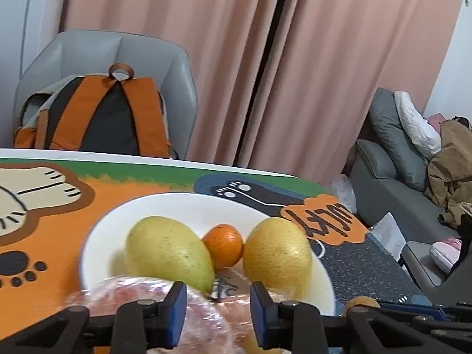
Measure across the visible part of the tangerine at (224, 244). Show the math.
Real size ~ 3.8 cm
Edge pixels: (216, 225), (233, 265)
Size in pixels = sqrt((233 - 216)**2 + (265 - 225)**2) = 43 px
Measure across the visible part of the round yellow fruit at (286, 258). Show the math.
Real size ~ 6.1 cm
Edge pixels: (245, 240), (312, 270)
Size in pixels = sqrt((312 - 245)**2 + (270 - 240)**2) = 73 px
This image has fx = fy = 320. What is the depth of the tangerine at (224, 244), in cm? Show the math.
Distance = focal length * real size / size in pixels = 320 * 3.8 / 43 = 28.3 cm
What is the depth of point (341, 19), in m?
1.39
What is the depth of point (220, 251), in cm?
26.5
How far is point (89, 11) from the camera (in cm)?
108.8
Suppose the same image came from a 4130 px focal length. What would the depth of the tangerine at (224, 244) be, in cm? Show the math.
Distance = focal length * real size / size in pixels = 4130 * 3.8 / 43 = 365.0 cm
